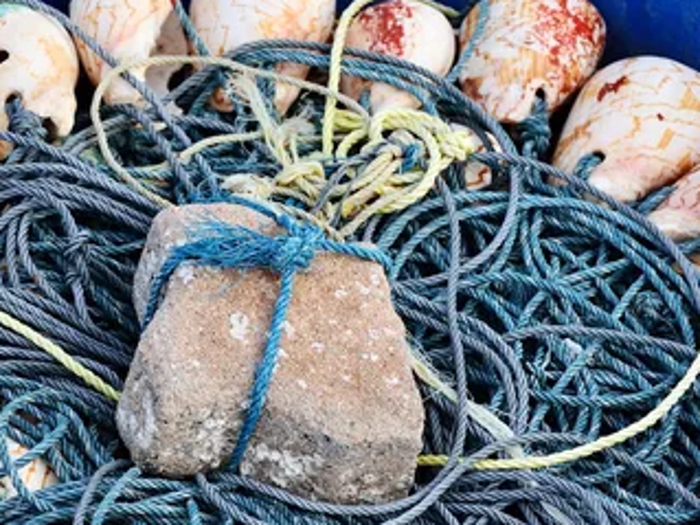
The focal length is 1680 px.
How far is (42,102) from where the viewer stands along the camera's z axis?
2904 mm

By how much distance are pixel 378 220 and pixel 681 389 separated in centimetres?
57

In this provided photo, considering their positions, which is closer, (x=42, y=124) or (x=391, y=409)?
(x=391, y=409)

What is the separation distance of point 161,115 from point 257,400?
0.79 meters

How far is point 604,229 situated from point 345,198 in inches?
17.6

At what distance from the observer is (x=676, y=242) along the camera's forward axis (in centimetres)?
285

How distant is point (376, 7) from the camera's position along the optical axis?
3183 millimetres

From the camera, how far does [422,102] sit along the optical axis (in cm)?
299

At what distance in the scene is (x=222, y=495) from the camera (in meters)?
2.35

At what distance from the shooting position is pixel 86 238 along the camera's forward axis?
8.77 ft

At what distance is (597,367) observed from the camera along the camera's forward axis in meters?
2.63

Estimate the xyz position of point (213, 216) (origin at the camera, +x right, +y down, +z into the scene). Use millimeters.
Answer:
(-200, -68, 2473)

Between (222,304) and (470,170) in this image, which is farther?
(470,170)

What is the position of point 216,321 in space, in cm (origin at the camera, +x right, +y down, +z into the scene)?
(-19, 8, 236)

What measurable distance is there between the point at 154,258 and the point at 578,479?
2.30 ft

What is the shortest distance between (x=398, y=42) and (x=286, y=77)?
11.4 inches

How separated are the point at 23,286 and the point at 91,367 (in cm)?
20

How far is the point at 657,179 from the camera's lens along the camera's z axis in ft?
9.76

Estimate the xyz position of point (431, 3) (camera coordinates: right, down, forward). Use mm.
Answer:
(157, -501, 3278)

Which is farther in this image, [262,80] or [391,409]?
[262,80]

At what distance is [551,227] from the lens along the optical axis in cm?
287
